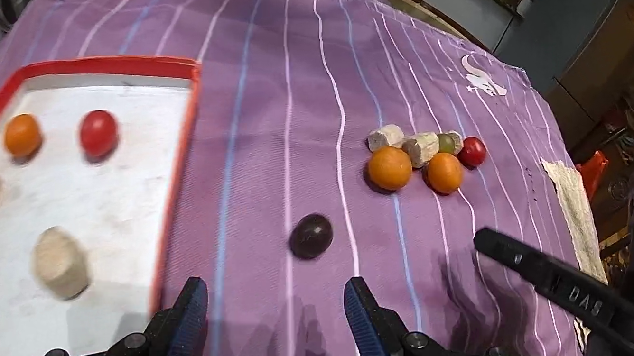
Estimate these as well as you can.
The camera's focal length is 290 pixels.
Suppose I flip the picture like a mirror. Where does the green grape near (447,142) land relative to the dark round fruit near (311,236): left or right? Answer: left
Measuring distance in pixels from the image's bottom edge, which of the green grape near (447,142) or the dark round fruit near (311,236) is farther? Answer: the green grape
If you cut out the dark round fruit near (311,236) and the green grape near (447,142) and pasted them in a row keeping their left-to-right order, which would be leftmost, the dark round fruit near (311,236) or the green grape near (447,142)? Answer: the dark round fruit
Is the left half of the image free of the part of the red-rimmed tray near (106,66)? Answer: no
